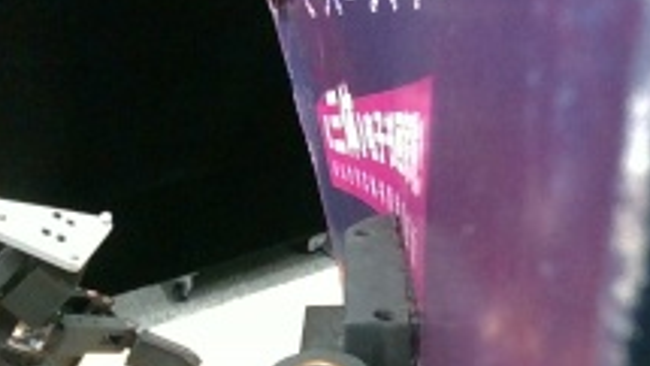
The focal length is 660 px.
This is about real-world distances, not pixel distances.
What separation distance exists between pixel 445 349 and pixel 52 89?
1.313 meters

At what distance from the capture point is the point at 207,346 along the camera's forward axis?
1.651 ft

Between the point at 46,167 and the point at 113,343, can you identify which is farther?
the point at 46,167

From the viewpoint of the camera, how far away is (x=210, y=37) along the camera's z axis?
138.2 cm

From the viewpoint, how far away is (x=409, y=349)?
87 millimetres

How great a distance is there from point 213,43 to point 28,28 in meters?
0.345

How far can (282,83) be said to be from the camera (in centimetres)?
149.7

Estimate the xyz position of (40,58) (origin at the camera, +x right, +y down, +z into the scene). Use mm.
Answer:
(-511, -222, 1235)

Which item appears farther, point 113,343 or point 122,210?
point 122,210

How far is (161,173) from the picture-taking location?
1.437 meters

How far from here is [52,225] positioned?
0.328 meters

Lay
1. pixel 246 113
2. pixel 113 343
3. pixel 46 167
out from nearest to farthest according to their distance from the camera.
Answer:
pixel 113 343, pixel 46 167, pixel 246 113

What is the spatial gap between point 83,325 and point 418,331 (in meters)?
0.317

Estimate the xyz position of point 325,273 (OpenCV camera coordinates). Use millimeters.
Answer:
(1, 82, 590)

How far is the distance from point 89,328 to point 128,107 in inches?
41.03

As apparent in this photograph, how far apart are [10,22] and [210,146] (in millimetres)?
451

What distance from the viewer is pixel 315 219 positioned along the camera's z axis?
168.6 centimetres

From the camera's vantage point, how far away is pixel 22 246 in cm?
30.8

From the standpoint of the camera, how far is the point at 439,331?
7.5 centimetres

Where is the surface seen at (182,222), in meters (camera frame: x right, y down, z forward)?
(-0.317, 0.091, 1.505)

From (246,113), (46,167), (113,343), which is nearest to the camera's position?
(113,343)

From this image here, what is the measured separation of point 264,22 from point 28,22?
0.456 metres
